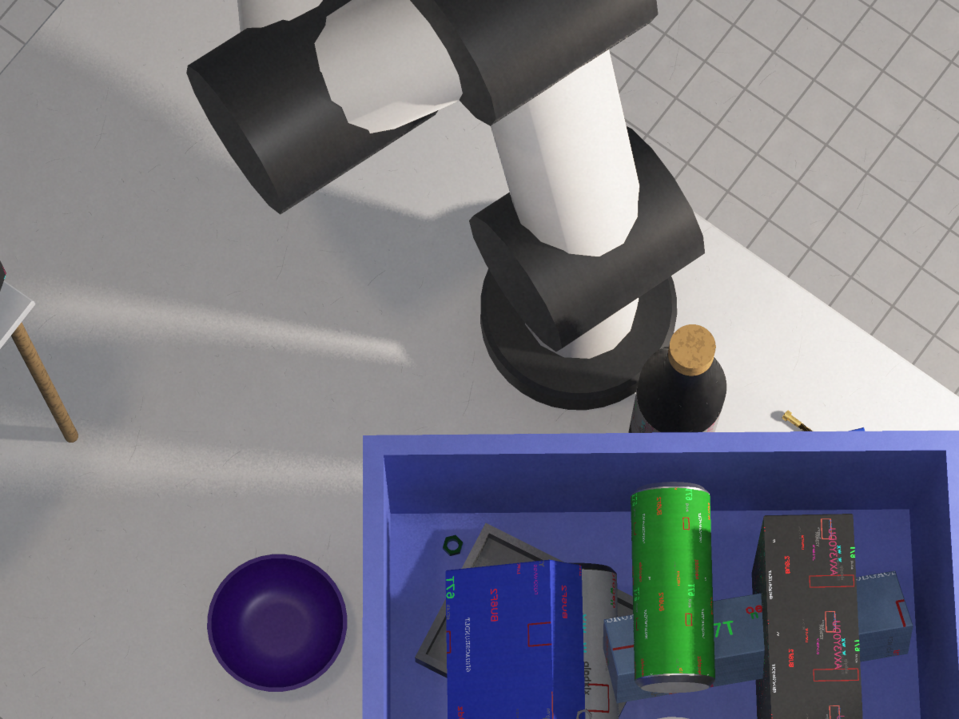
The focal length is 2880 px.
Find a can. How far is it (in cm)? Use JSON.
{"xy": [672, 588], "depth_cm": 188.8}
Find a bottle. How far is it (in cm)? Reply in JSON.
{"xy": [681, 386], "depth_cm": 190.0}
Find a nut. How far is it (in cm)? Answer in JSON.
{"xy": [449, 540], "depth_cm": 205.4}
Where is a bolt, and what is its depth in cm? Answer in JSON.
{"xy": [795, 421], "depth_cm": 208.2}
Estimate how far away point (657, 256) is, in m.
1.90
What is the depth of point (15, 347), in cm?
210.3
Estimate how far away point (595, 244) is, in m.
1.87
